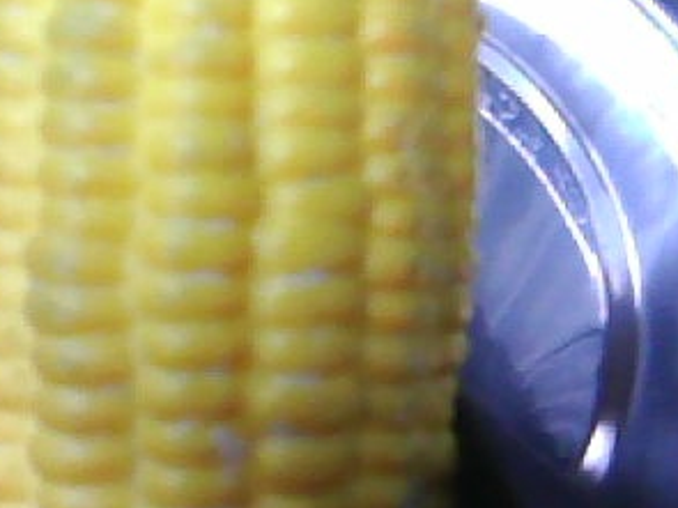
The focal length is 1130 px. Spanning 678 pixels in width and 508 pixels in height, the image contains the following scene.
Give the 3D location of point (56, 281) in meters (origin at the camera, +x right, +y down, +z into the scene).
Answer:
(-0.020, 0.002, 0.078)

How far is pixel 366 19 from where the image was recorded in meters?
0.079

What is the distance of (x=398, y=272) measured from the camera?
0.270ft

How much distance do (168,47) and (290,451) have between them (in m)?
0.029

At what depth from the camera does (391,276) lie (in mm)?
82

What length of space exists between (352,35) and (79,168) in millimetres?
21

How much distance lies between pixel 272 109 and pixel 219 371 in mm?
18

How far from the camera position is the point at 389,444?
8.4 centimetres

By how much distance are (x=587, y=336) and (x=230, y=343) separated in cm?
14.5

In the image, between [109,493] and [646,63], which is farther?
[646,63]

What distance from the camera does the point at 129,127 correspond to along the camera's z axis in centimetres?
7.6

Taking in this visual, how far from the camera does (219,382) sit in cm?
7.7

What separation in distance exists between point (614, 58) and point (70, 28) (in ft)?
0.491

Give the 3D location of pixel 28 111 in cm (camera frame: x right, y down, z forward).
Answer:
(-2.2, -1.0, 7.9)

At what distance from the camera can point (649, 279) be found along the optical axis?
20.9cm

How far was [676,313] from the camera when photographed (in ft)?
0.677

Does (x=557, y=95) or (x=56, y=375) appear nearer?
(x=56, y=375)

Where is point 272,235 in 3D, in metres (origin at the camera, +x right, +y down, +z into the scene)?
(-0.005, -0.001, 0.077)

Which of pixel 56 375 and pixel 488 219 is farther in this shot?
pixel 488 219

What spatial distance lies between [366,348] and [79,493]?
0.022m

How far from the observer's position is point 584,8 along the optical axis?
0.210 metres
